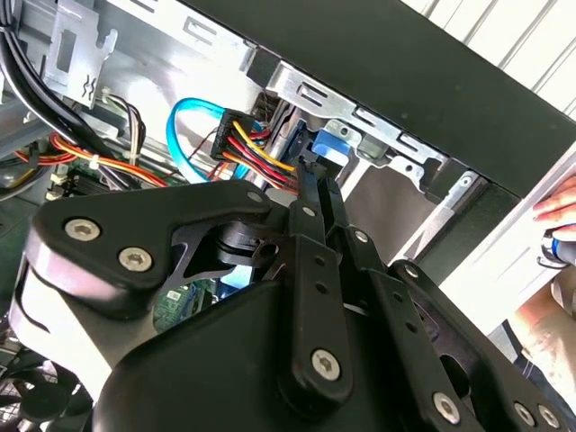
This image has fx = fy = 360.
Q: What's the 3D distance the point at 305,292 to the point at 288,397?
A: 2.3 cm.
Q: am i right that the point at 394,317 is further from camera than the point at 368,238
(A) Yes (B) No
A: (B)
Q: Give the depth of the point at 69,202 relative to the camera.
(A) 7.4 cm (B) 16.0 cm (C) 3.5 cm (D) 34.4 cm
A: (A)
Q: So which is further, the point at 350,195 or the point at 288,397?
(A) the point at 288,397 (B) the point at 350,195
A: (B)
Q: Depth check: which is nearer the camera, the point at 305,292 or the point at 557,20?
(A) the point at 305,292 (B) the point at 557,20
A: (A)
Q: What's the distance between the point at 69,202 and the point at 350,195?
(A) 28.1 cm (B) 56.7 cm (C) 14.0 cm
A: (A)
